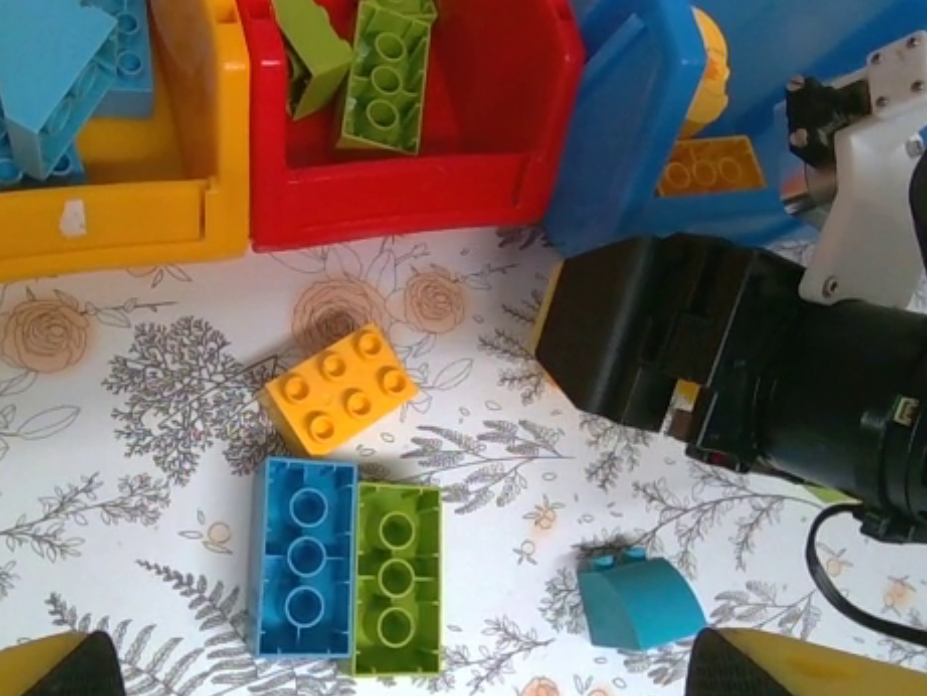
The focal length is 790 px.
### If the blue lego at [53, 43] were nudged slightly leftward in the image, would it get farther sideways from the yellow lego at [348, 385]?
yes

### With pixel rows counted downward from the top edge, which has the larger row number, the yellow lego at [348, 385] or the blue lego at [53, 43]?
the yellow lego

### Rotating the picture 90 degrees counterclockwise, which would sit farther left, the yellow lego at [348, 385] or the green lego at [397, 530]?
the yellow lego

### Approaching the blue lego at [53, 43] to sweep it over to the green lego at [397, 530]: come at it from the left or right, in camera terms?
left

